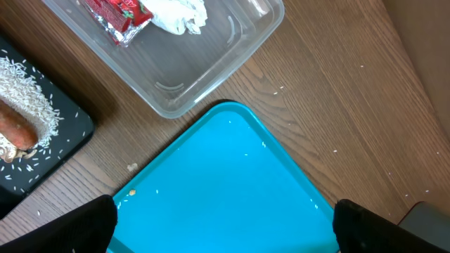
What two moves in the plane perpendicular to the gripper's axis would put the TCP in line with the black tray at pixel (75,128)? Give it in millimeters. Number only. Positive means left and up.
[+198, -61]
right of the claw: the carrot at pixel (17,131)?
No
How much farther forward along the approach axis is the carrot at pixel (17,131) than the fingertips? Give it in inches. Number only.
6.9
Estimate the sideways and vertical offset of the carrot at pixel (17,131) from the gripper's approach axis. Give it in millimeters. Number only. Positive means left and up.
[+254, -53]
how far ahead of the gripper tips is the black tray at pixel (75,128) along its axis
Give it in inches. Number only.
7.7
